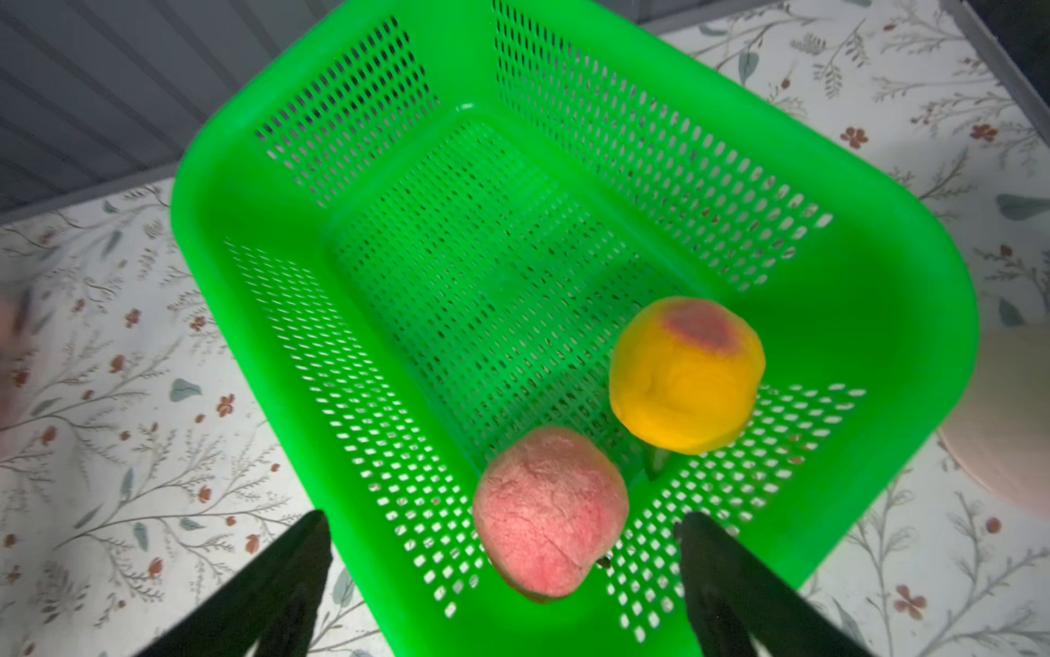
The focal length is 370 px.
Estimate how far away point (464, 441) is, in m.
0.244
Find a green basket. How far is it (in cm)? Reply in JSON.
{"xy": [238, 188], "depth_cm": 24.8}
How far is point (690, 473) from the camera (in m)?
0.188
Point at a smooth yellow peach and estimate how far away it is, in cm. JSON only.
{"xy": [685, 376], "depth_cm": 16.5}
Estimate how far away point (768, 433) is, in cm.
16.5
